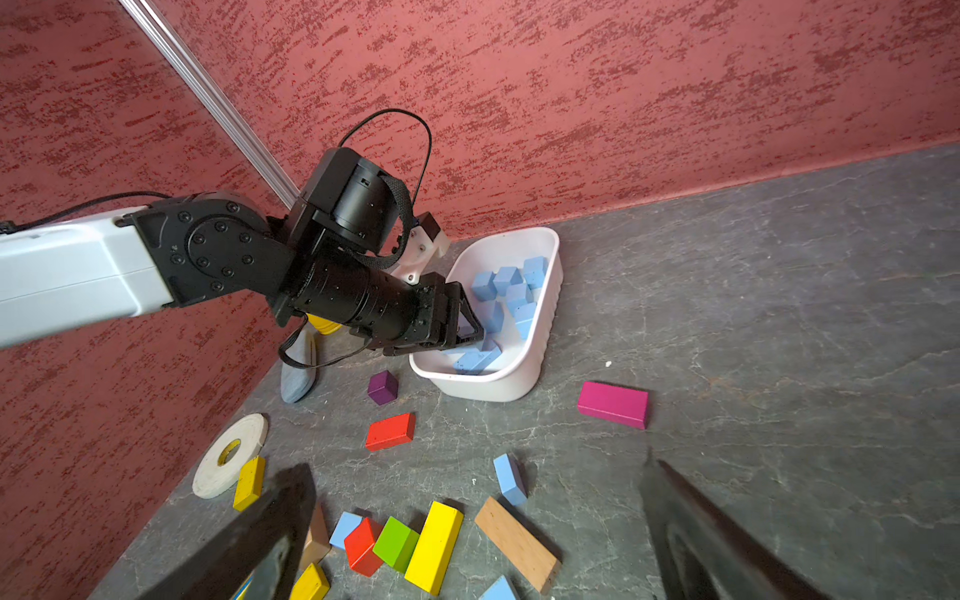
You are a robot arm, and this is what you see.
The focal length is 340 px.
How big is the gap between the gripper tips and the blue block near (508, 473)? In centimeters, please. Digits only. Answer: 23.3
What is the current distance between the fingertips and the pink block near (611, 403)? In centimeters, please. Digits only. Answer: 26.3
does the white tub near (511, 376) fall within 64 cm of gripper tips
Return a boolean. Answer: True
